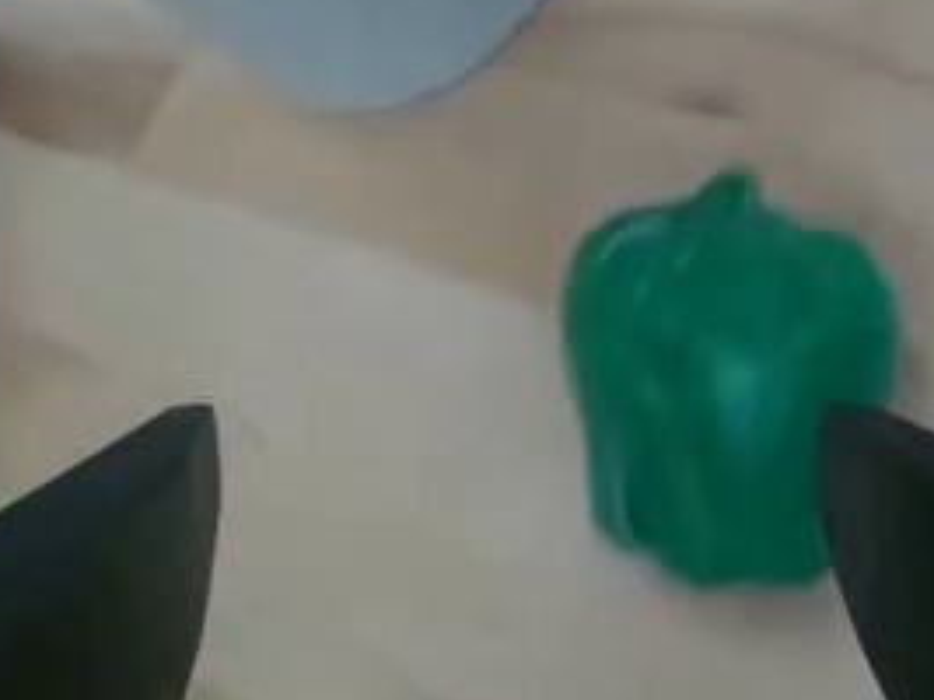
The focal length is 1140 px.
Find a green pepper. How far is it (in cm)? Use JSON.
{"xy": [732, 313], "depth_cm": 14.9}
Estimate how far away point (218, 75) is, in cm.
28.1
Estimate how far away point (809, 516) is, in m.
0.15
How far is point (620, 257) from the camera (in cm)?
16.2
